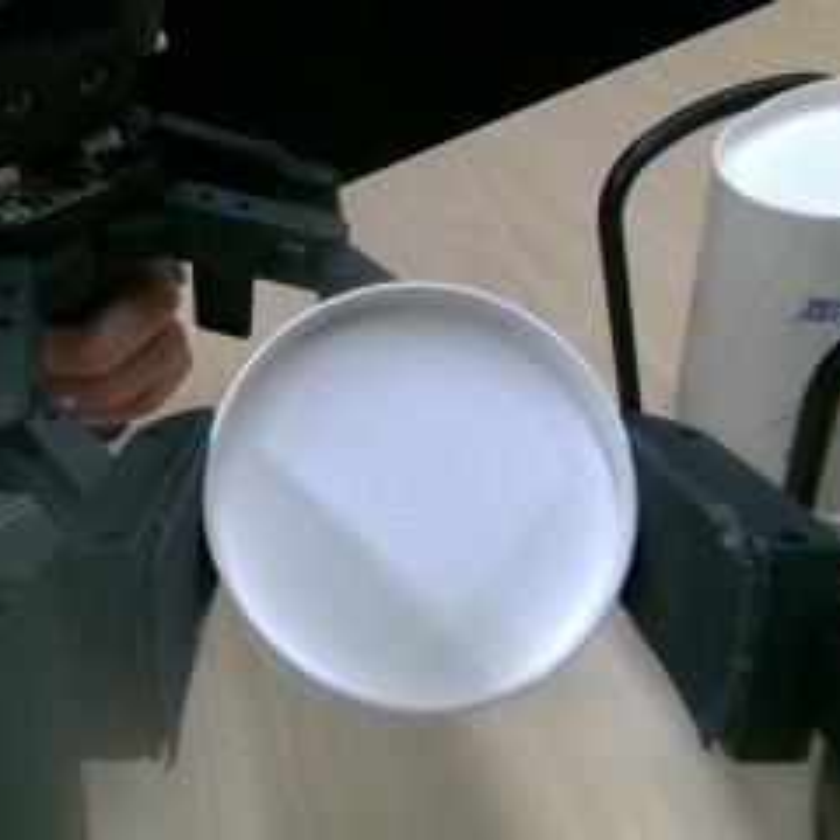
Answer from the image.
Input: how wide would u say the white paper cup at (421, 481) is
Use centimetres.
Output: around 4.9 cm
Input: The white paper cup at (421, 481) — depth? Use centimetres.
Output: around 8.8 cm
